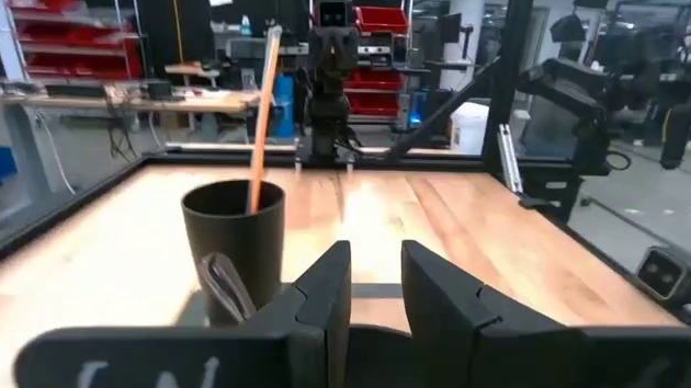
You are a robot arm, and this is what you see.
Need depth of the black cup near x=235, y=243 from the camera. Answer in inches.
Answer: That's 9.8 in.
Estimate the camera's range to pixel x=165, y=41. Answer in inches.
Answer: That's 181.8 in.
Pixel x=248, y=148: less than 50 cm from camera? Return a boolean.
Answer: false
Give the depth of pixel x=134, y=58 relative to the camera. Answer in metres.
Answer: Depth: 4.704 m.
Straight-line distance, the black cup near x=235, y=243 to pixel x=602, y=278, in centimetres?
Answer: About 43.6 cm apart.
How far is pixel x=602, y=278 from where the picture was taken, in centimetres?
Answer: It's 42.8 cm away.
